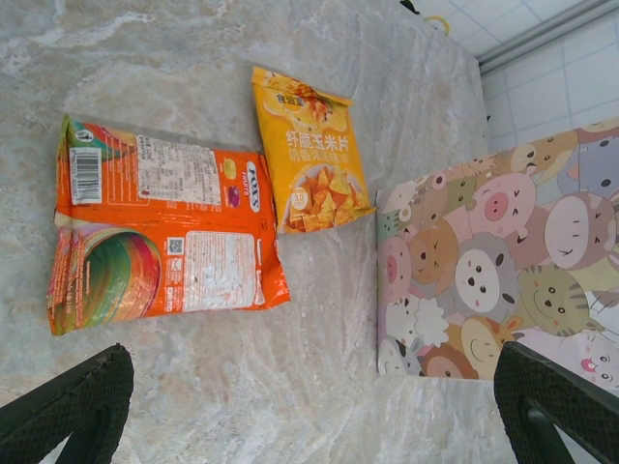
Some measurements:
Does a push to the left in the image carry the orange snack packet near <166, 222> away from or toward the yellow packet near <306, 125>? Return JSON.

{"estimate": "away from"}

If the yellow packet near <306, 125> rolls and bumps the orange snack packet near <166, 222>, does the orange snack packet near <166, 222> get pushed right or left as the camera sees it? Return JSON.

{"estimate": "left"}

